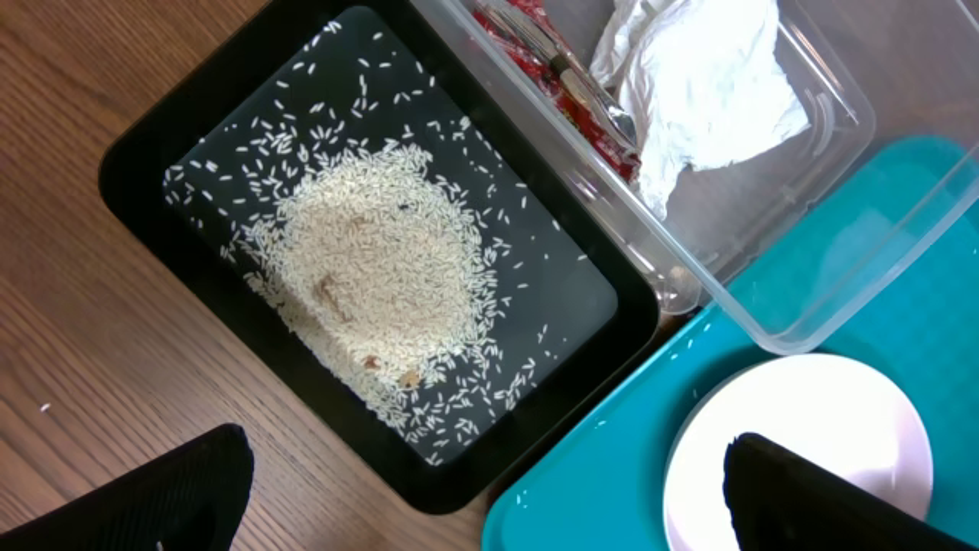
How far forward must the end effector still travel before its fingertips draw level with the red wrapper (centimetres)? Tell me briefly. 20.3cm ahead.
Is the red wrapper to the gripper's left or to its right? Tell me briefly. Right, I think.
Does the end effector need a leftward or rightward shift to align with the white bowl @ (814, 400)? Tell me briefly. Right!
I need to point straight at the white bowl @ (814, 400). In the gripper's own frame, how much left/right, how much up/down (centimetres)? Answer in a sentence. To center the white bowl @ (814, 400) on the tool axis, the gripper moves 22.0cm right and 15.0cm down.
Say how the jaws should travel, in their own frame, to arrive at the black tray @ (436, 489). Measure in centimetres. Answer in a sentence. 3.4cm left, 18.4cm down and 15.0cm forward to get there.
